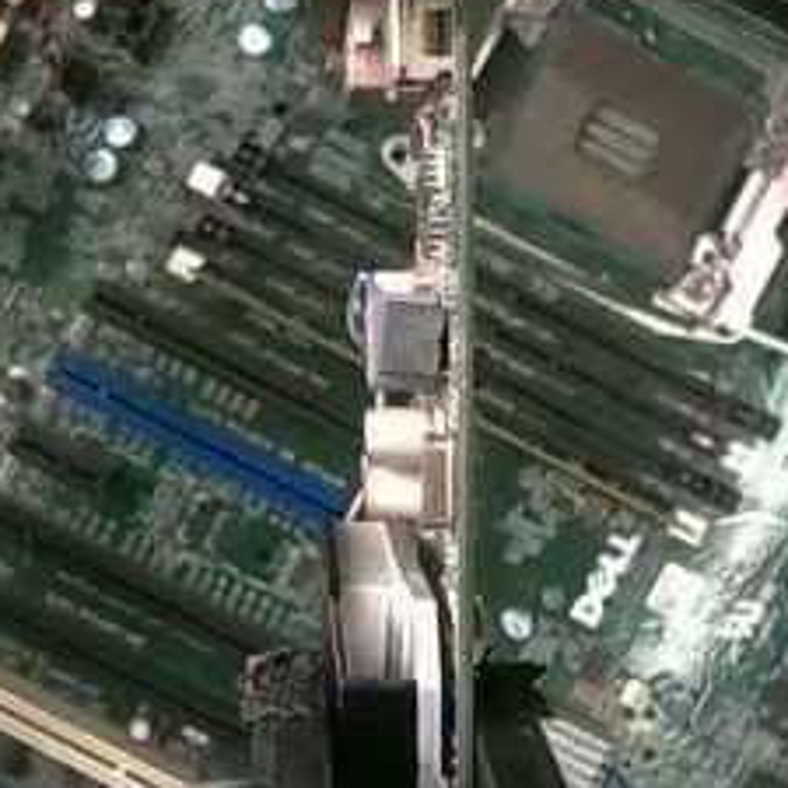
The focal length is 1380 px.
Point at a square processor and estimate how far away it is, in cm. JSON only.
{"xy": [628, 145], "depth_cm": 34.9}
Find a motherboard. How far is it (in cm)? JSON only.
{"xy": [761, 481], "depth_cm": 35.1}
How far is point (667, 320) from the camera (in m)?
0.349
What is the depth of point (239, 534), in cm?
35.3
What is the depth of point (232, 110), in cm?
34.9
